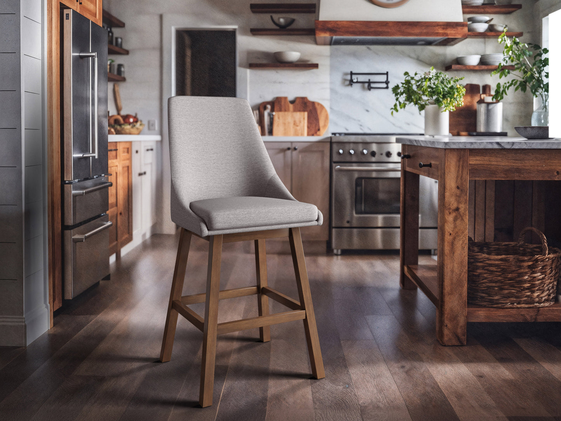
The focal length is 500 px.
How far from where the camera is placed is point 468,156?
6.25 feet

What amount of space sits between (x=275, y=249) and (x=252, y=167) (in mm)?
1989

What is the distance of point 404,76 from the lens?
452 centimetres

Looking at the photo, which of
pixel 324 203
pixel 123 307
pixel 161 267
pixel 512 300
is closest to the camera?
pixel 512 300

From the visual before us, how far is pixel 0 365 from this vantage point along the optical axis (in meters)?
1.78

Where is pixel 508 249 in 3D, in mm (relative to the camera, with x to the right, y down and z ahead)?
(1071, 185, 2369)

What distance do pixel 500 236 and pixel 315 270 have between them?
1.12 metres

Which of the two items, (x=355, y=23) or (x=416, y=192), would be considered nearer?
(x=416, y=192)

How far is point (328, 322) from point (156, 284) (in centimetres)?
108

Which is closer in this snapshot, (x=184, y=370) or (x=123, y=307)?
(x=184, y=370)

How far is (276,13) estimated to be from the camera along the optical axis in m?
4.44

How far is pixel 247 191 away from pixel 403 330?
2.97 ft

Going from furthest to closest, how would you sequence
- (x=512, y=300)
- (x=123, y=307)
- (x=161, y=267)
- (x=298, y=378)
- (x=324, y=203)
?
(x=324, y=203) → (x=161, y=267) → (x=123, y=307) → (x=512, y=300) → (x=298, y=378)

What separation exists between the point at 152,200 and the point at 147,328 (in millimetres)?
2411

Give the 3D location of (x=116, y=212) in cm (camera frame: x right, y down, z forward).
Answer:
(-110, 1, 339)

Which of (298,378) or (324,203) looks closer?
(298,378)

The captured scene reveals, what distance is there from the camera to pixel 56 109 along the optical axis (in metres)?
2.21

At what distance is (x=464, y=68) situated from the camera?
4.29 metres

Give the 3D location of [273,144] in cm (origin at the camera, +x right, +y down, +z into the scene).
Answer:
(-5, -51, 393)

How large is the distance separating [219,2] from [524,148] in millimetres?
3400

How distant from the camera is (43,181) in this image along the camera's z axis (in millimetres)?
2117

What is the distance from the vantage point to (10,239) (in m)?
1.96

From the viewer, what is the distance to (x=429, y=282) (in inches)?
95.5
